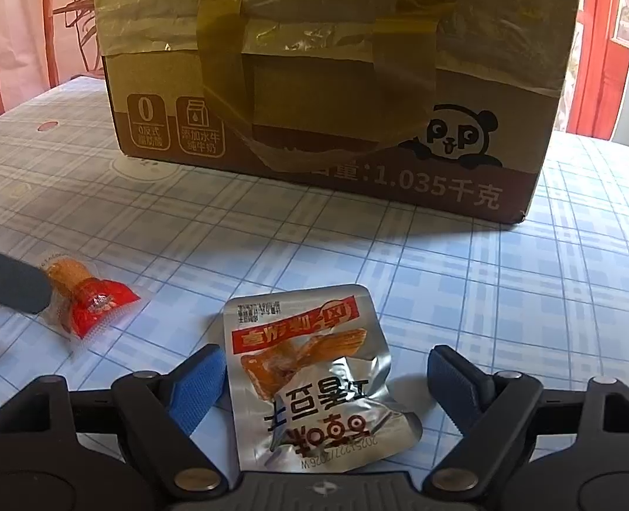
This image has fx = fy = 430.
The spot at (397,153) is at a depth of 0.23 m.
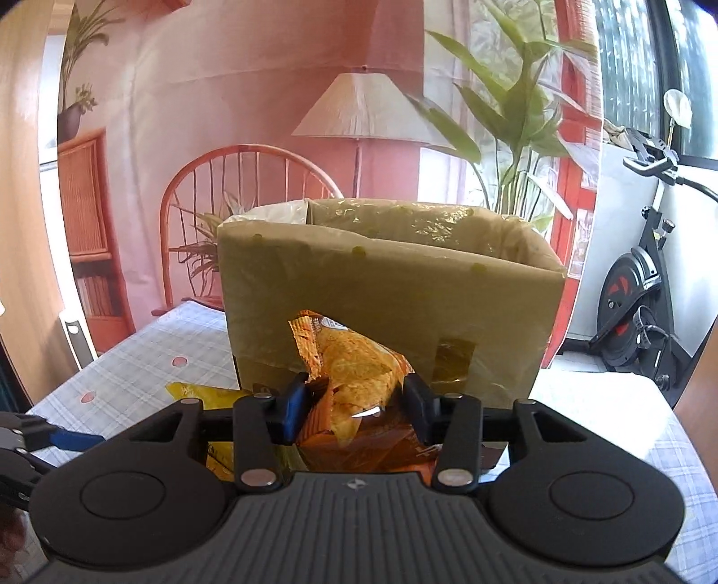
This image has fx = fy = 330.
The spot at (441,46) is at a depth of 0.44 m.
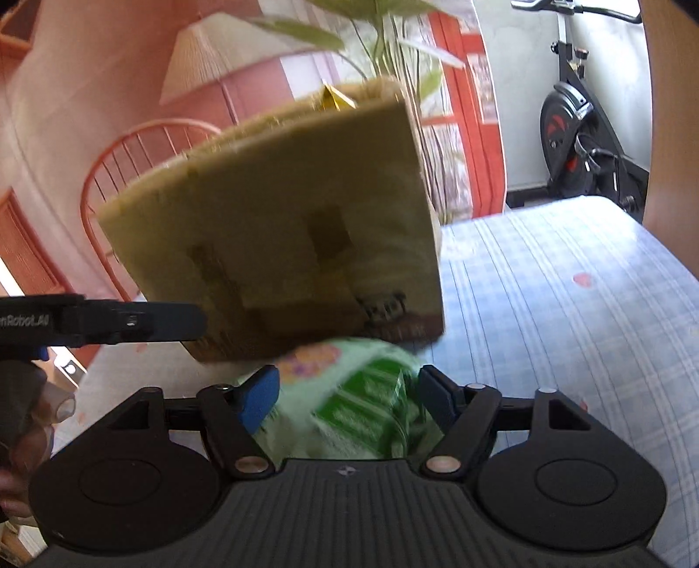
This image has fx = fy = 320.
The spot at (559,55) is at a depth of 0.76 m.
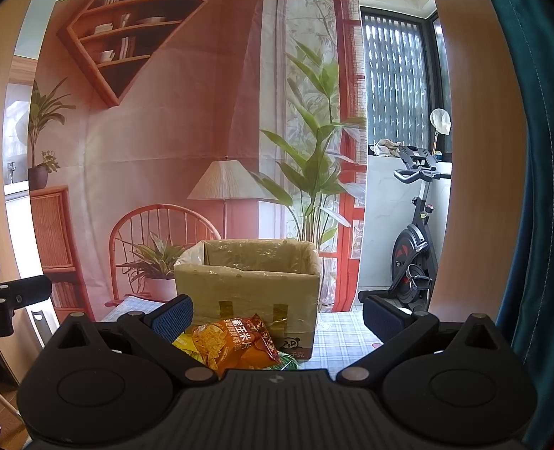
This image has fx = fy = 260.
The spot at (287,65) is at a depth of 0.75 m.
